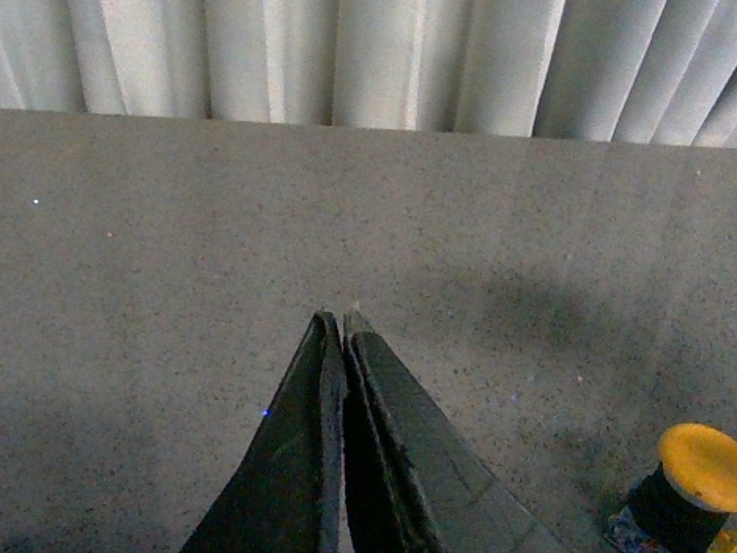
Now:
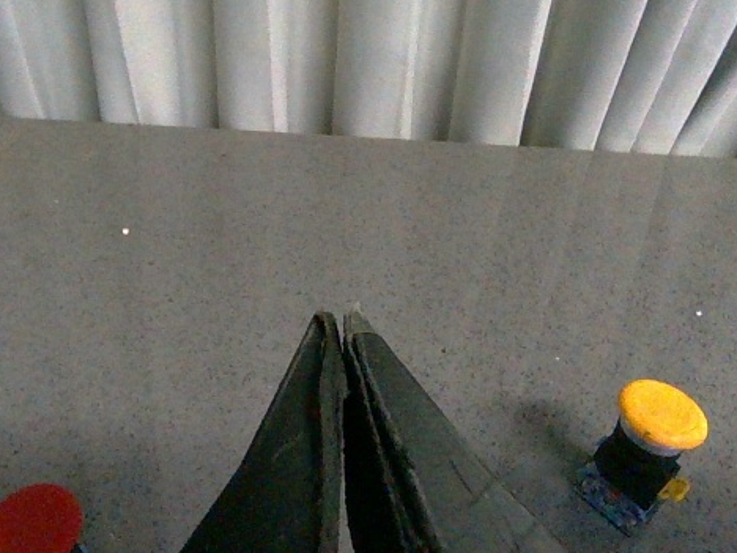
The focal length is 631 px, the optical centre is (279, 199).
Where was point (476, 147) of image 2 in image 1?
[485, 139]
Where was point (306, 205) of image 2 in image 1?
[305, 205]
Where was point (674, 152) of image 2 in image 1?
[697, 143]
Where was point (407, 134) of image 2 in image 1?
[412, 125]
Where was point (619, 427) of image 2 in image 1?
[660, 475]
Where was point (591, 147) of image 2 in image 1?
[608, 138]
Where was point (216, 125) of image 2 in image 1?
[208, 115]
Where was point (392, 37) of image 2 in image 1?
[397, 22]
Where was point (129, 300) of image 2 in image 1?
[113, 314]
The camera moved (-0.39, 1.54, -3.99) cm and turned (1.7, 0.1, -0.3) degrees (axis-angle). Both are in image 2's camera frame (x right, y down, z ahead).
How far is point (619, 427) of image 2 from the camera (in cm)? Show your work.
Same point in image 1: (660, 475)
Lens distortion: small
Without the rotation = (660, 475) rotated by (-1.7, -0.1, 0.3) degrees = (662, 499)
Shift in y = 499 - 427 = 72 px
Pixels from centre = 499 - 199 = 300 px
Depth = (focal length * move down - pixels from centre * move ahead) / shift = (631 * 1.54 - 300 * (-3.99)) / 72 = (971.74 - (-1197)) / 72 = 2168.74 / 72 = 30.1 cm
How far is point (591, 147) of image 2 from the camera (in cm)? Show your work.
Same point in image 1: (608, 138)
Lens distortion: small
Without the rotation = (608, 138) rotated by (-1.7, -0.1, 0.3) degrees = (606, 159)
Shift in x = 606 - 591 = 15 px
Pixels from centre = 606 - 279 = 327 px
Depth = (focal length * move right - pixels from centre * move ahead) / shift = (631 * (-0.39) - 327 * (-3.99)) / 15 = (-246.09 - (-1304.73)) / 15 = 1058.64 / 15 = 70.6 cm
